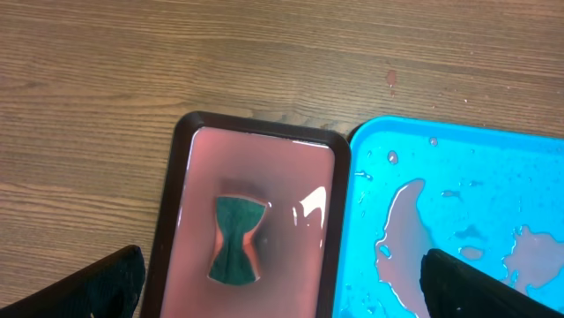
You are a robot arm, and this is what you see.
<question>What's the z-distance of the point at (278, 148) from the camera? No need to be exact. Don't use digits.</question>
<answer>Three hundred thirty-four millimetres.</answer>
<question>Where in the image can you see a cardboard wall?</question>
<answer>No cardboard wall in this image.</answer>
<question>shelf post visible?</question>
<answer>No.</answer>
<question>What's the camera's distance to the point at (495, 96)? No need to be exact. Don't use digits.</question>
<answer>Three hundred fifty-six millimetres.</answer>
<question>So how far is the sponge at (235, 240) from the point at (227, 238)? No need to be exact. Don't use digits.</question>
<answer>Eight millimetres.</answer>
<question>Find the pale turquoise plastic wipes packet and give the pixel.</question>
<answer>Can't see any pale turquoise plastic wipes packet.</answer>
